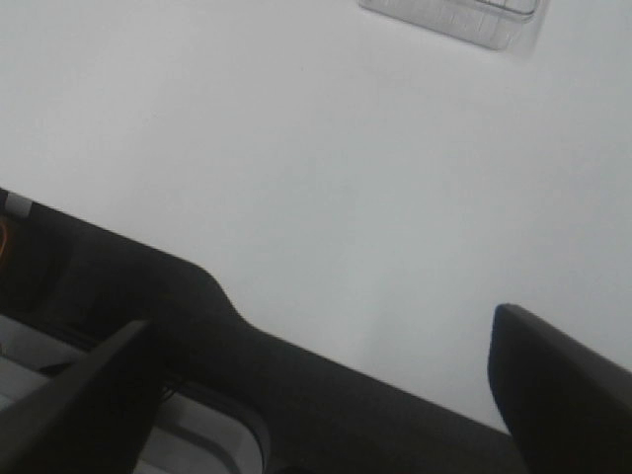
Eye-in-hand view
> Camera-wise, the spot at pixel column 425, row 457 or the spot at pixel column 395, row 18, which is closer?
The spot at pixel column 425, row 457
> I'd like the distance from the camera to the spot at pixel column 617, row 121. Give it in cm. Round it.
About 36 cm
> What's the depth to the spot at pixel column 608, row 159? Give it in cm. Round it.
About 35 cm
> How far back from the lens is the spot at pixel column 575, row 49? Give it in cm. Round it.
About 37 cm
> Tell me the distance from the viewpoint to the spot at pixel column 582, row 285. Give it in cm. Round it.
About 33 cm
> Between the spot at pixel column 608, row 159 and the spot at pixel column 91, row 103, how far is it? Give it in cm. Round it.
About 38 cm
